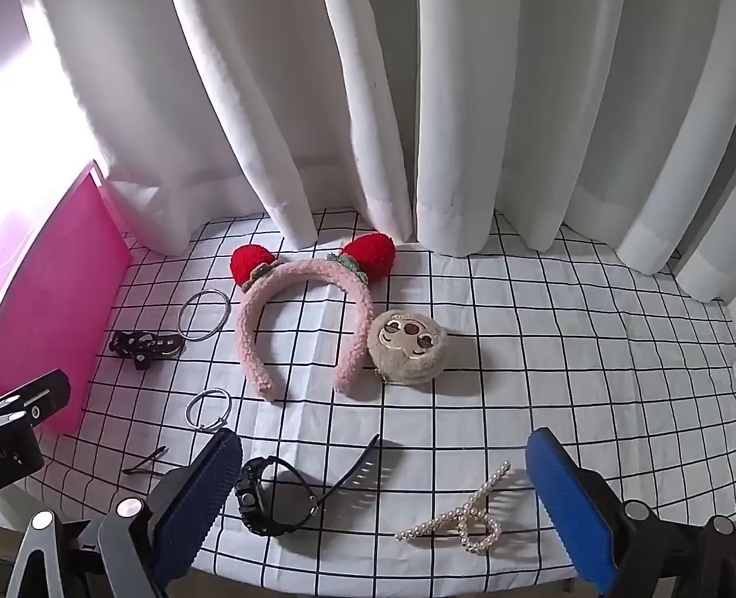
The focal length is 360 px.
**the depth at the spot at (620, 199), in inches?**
13.9

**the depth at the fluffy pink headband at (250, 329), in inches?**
14.3

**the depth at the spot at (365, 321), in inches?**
13.4

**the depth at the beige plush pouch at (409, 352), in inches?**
12.0

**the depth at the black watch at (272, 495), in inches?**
10.7

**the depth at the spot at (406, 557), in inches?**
9.1

